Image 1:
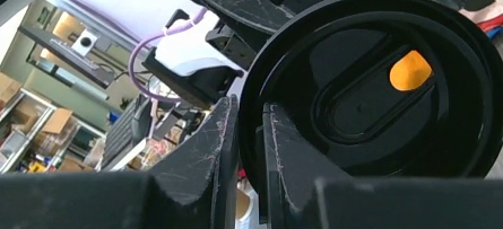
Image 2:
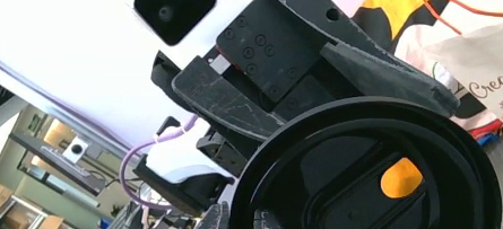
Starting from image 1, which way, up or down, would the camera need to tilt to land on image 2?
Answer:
up
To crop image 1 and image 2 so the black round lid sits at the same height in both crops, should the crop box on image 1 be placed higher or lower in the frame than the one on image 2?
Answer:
higher
